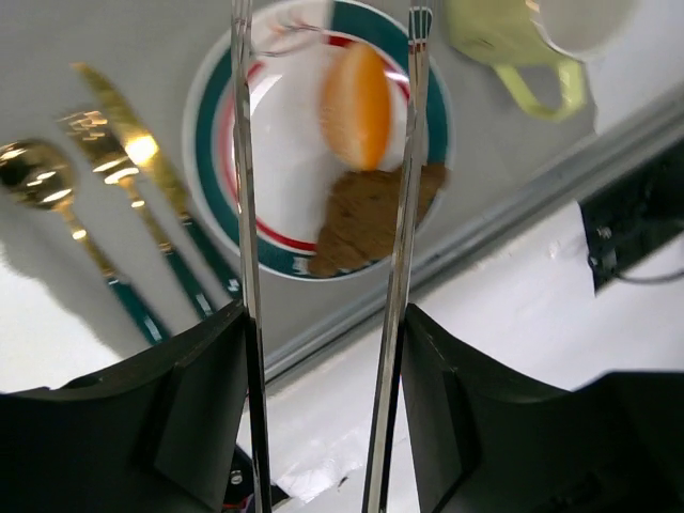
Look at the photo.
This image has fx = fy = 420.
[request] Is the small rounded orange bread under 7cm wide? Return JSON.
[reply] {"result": true}
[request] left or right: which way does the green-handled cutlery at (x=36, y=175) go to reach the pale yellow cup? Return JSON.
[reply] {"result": "right"}
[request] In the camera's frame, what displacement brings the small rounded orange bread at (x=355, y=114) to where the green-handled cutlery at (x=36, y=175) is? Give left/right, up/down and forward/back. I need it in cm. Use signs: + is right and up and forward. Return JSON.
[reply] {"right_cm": -20.4, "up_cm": -4.2, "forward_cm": -1.1}
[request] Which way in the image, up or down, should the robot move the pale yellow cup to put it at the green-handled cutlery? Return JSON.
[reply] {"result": "down"}
